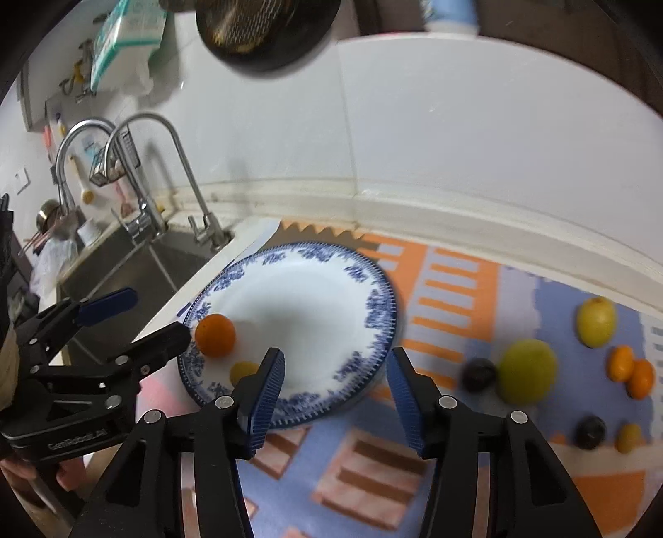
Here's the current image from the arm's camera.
> Depth of pixel 356,481 from the viewer?
(1) 8.7 inches (2) 24.7 inches (3) 5.1 inches (4) 14.6 inches
3
> Depth of pixel 417,118 from the viewer?
(1) 14.0 inches (2) 8.7 inches
2
> Depth of pixel 493,331 from the viewer?
(1) 4.6 inches (2) 7.6 inches
2
> Depth of pixel 537,342 from the viewer?
(1) 5.3 inches (2) 8.2 inches (3) 3.4 inches (4) 12.7 inches
1
